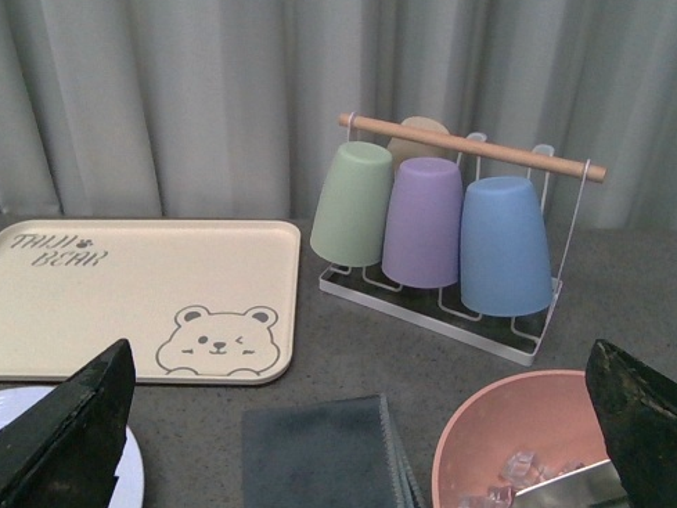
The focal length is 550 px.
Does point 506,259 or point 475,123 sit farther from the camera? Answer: Point 475,123.
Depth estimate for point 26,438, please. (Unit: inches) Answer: Approximately 2.8 inches.
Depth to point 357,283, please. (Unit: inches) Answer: Approximately 24.0 inches.
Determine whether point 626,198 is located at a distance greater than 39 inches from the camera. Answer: No.
